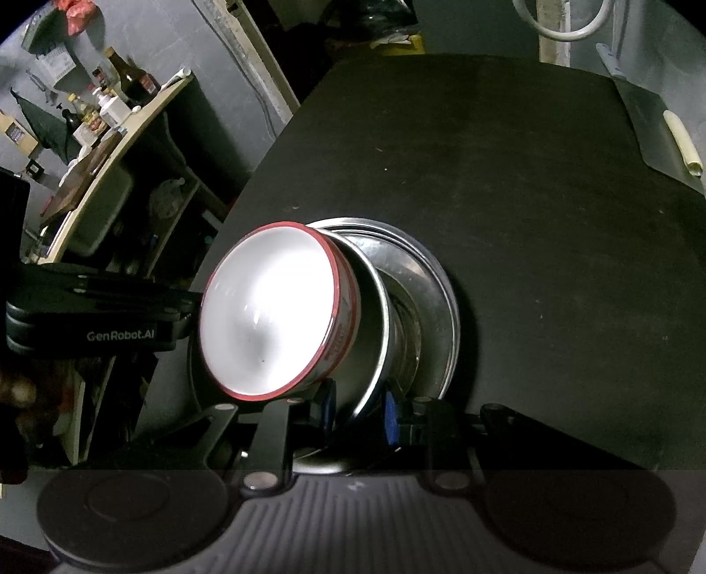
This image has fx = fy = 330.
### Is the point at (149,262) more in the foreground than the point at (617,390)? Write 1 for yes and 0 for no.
0

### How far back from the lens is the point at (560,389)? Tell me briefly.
16.6 cm or so.

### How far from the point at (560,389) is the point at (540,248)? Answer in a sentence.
I'd say 9.9 cm.

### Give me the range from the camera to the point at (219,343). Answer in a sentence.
That's 14.6 cm.

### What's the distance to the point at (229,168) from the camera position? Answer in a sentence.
The depth is 110.9 cm.

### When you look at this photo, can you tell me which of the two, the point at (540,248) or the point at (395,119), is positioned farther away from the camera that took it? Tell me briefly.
Looks like the point at (395,119).

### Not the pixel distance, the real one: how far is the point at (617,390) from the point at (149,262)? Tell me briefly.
Around 118.5 cm.

